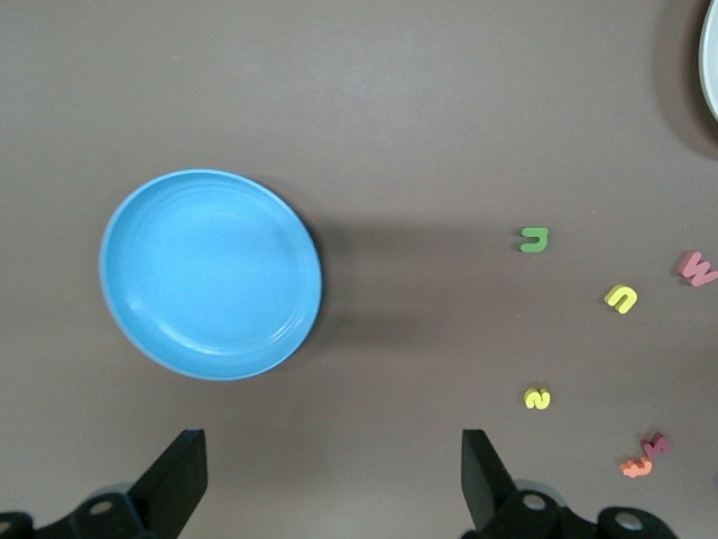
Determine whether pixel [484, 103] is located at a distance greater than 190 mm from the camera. yep
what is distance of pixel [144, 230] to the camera 39.0 cm
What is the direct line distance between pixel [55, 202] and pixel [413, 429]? 41.0 cm
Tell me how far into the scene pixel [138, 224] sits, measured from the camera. 38.7 cm
